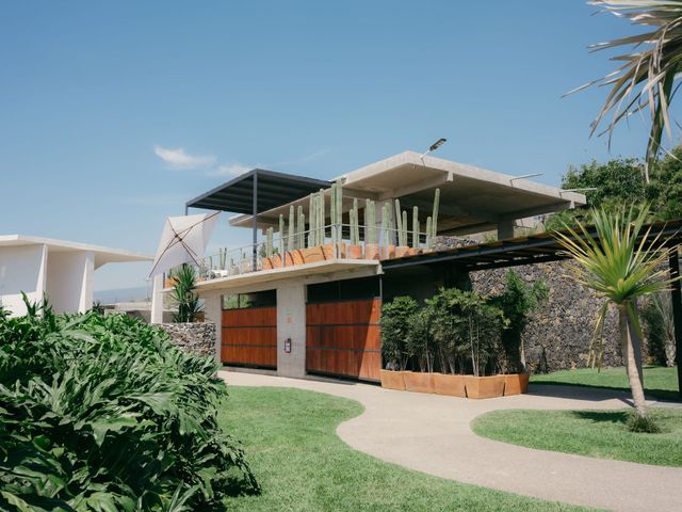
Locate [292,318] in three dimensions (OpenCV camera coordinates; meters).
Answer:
(-1.73, 2.22, 19.56)

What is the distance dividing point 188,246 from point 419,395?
12.9 metres

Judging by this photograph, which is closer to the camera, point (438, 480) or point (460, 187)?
point (438, 480)

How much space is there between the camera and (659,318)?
66.9 ft

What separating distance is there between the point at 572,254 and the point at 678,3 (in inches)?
154

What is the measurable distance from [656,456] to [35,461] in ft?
22.5

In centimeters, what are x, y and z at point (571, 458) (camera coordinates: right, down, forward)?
(284, 248, 675)

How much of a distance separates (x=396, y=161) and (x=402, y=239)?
2.49 m

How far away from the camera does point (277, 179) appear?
20078 millimetres

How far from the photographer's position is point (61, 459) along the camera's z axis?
117 inches

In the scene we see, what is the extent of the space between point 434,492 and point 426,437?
318 cm

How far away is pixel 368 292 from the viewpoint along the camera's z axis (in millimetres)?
20156

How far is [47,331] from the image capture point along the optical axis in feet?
12.7

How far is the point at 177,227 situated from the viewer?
2258 cm

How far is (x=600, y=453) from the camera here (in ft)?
22.8

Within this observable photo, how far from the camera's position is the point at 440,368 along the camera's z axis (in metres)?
14.3

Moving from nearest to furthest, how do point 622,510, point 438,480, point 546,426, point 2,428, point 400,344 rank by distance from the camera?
point 2,428
point 622,510
point 438,480
point 546,426
point 400,344

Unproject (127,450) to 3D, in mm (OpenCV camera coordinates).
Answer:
(-1235, 1124, 3174)

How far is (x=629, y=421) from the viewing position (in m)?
8.31

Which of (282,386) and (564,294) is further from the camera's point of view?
(564,294)

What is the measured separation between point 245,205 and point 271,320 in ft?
22.5

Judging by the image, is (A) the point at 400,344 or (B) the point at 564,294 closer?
(A) the point at 400,344

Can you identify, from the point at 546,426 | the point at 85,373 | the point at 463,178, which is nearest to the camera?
the point at 85,373
